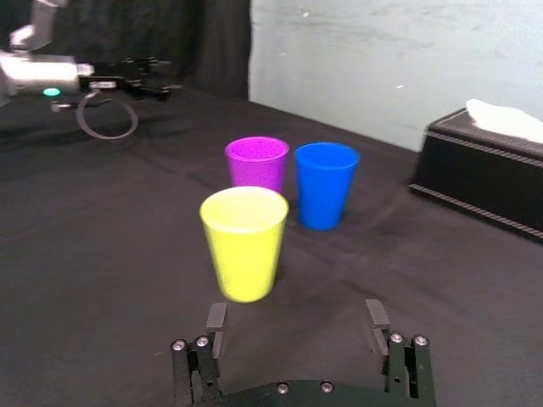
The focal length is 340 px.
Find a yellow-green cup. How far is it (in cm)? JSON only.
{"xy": [244, 242], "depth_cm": 23.6}
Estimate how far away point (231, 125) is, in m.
0.66
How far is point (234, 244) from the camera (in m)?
0.24
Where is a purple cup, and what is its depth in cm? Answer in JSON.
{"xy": [256, 164], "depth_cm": 33.1}
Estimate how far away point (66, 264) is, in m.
0.31
